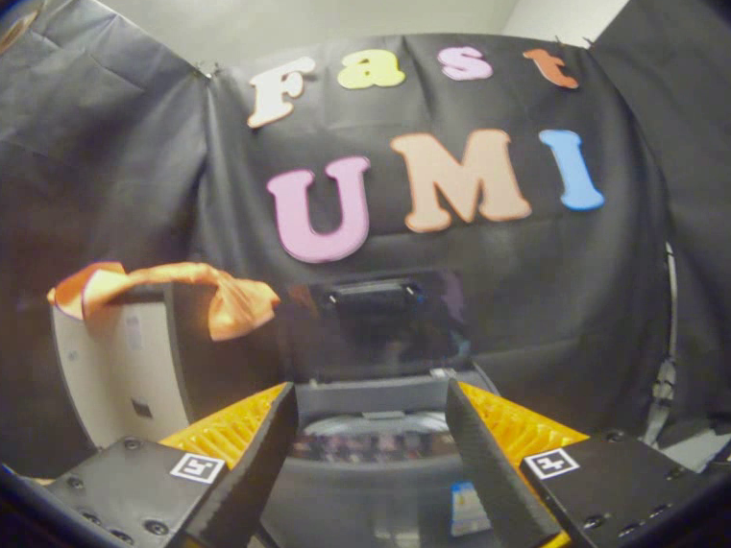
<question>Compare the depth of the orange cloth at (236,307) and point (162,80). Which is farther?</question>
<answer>point (162,80)</answer>
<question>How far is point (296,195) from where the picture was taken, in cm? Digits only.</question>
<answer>85.6</answer>
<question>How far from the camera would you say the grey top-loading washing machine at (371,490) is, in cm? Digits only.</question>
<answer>26.0</answer>
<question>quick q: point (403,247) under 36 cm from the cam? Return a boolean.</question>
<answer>False</answer>
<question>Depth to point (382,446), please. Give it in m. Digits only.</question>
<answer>0.308</answer>
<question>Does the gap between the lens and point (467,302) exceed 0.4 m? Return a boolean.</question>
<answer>True</answer>
